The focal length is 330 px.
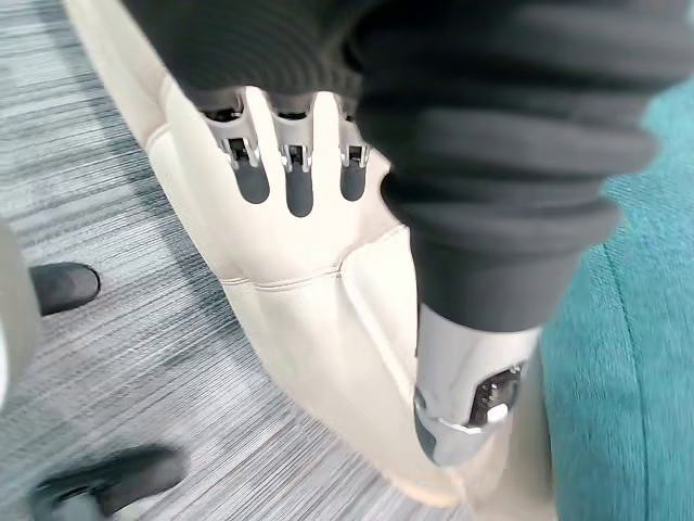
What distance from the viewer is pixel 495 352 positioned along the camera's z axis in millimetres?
63

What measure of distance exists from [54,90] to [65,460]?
0.527 m

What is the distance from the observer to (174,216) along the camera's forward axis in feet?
1.790

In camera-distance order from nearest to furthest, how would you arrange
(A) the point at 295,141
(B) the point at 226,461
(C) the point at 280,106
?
(C) the point at 280,106 → (A) the point at 295,141 → (B) the point at 226,461

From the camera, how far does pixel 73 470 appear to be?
453mm

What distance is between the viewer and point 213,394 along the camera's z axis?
561 millimetres

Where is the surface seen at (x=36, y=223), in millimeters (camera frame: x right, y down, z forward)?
(-440, -60, 456)

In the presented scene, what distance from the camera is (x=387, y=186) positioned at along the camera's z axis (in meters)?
0.064

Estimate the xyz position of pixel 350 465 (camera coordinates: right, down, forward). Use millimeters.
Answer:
(-6, 423, 699)

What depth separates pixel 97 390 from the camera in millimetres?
477

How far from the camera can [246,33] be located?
0.201 feet

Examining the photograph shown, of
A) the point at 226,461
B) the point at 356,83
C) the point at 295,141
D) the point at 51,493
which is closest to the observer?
the point at 356,83

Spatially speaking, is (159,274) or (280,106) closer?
(280,106)

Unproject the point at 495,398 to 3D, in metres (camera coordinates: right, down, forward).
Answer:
(0.030, 0.028, 0.070)

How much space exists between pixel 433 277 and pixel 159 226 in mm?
580

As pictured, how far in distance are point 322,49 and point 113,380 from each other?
592mm

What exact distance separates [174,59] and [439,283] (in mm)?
75

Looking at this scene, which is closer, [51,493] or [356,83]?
[356,83]

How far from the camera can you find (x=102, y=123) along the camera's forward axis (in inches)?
19.87

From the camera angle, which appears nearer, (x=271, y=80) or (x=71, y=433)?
(x=271, y=80)

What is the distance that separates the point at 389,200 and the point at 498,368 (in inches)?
1.56

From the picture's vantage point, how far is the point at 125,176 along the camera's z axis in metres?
0.515

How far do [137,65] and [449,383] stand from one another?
411mm
